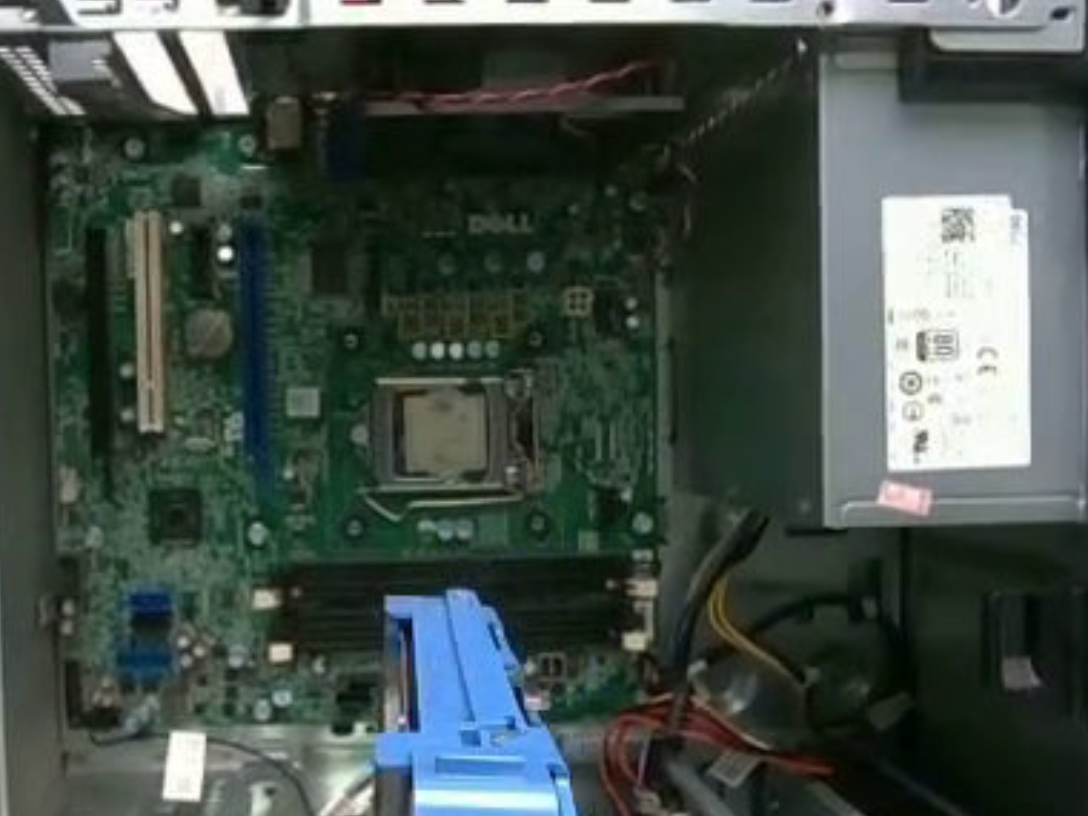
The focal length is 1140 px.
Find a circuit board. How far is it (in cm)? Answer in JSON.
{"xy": [347, 390], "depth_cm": 45.5}
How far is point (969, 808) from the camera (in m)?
0.417
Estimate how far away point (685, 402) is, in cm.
45.8
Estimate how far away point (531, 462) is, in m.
0.458
